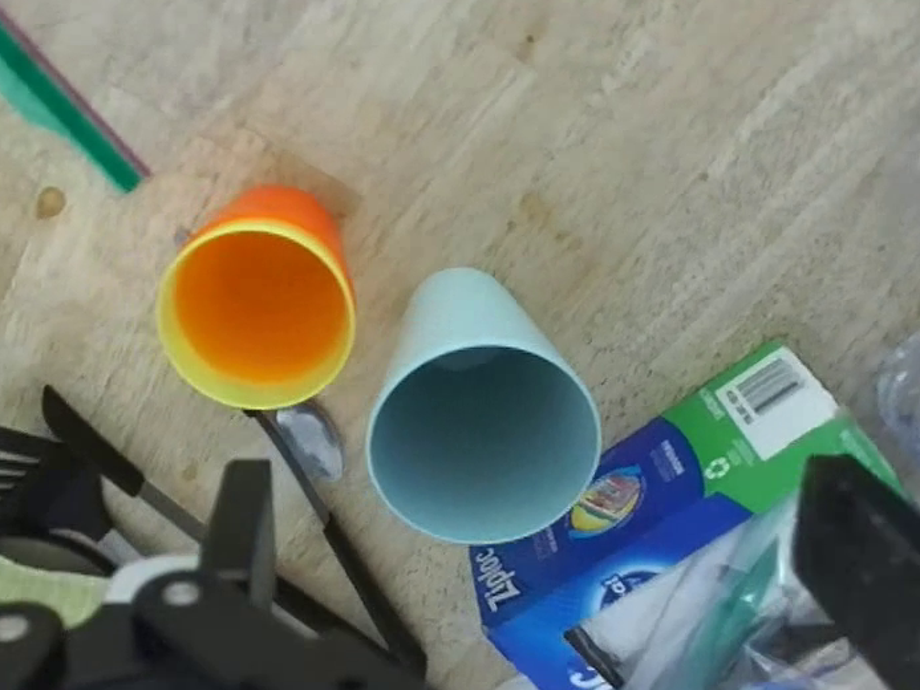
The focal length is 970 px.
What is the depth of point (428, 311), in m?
0.412
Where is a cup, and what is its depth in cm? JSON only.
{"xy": [255, 292], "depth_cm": 45.2}
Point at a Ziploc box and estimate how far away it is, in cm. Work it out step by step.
Position in the image: (702, 469)
Edges: (504, 653), (833, 398)
Apparent size = √((833 − 504)² + (653 − 398)²) = 416 px
Actual size ≈ 18.9 cm
Depth = focal length × actual size ÷ apparent size = 970 × 18.9 ÷ 416 = 44.1 cm
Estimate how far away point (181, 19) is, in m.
0.422
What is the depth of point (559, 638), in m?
0.461
